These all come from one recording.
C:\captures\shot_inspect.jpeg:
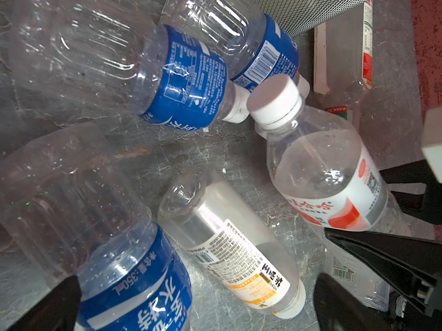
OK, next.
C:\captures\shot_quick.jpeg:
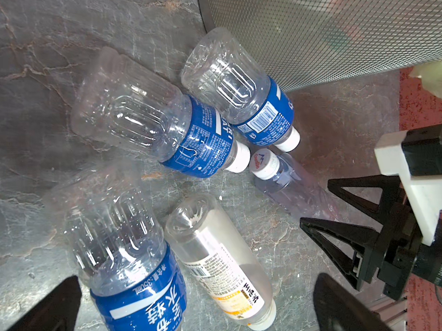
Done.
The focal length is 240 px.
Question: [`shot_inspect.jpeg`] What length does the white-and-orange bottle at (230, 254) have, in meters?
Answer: ~0.153 m.

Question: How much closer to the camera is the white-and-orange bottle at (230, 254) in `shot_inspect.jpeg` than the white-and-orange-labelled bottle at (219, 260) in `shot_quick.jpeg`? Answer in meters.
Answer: 0.038 m.

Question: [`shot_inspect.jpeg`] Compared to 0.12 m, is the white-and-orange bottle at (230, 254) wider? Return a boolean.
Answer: False

